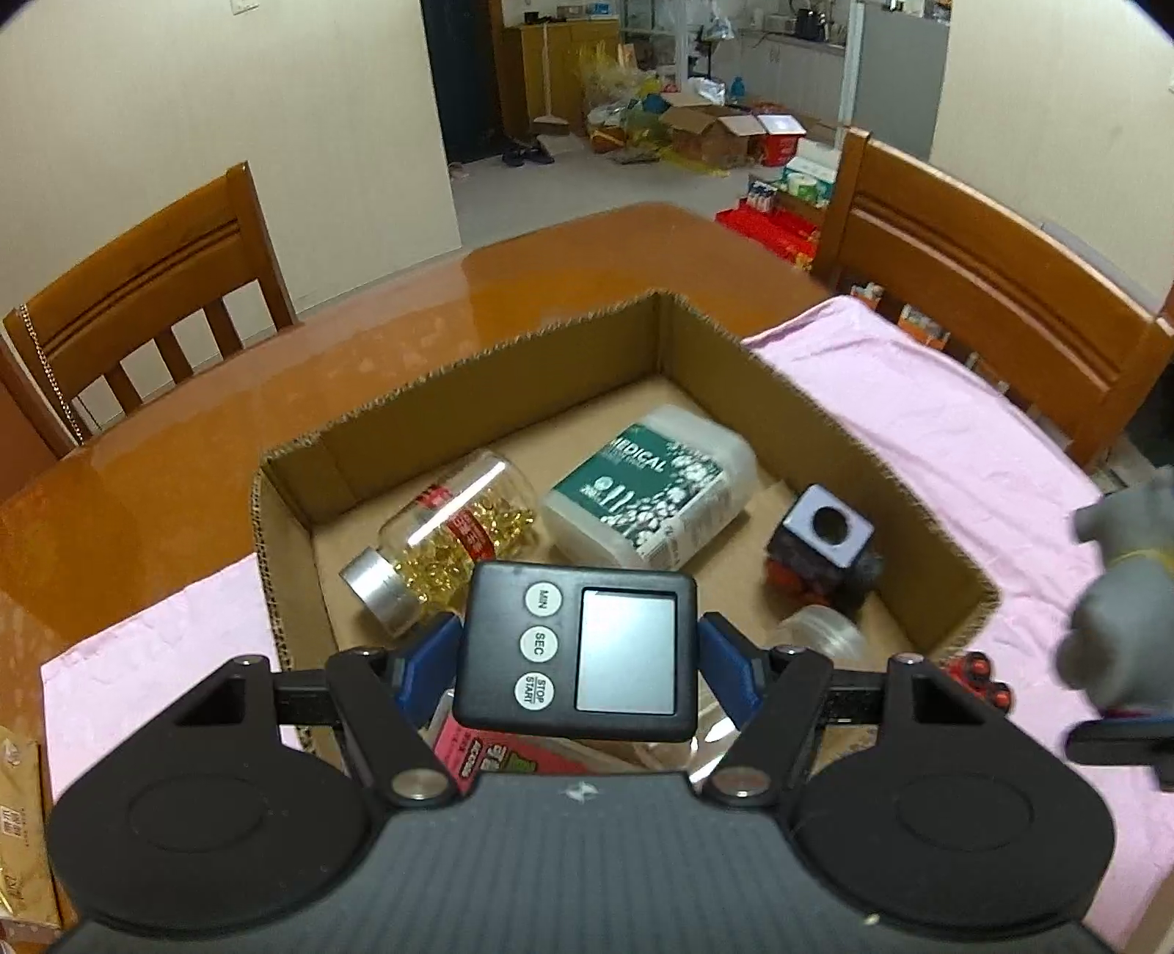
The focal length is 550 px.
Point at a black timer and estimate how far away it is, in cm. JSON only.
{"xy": [564, 650], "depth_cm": 14.2}
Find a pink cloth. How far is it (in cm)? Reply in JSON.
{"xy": [1004, 492], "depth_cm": 29.0}
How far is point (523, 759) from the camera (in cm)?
18.6
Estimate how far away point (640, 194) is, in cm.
247.8
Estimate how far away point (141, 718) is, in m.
0.222
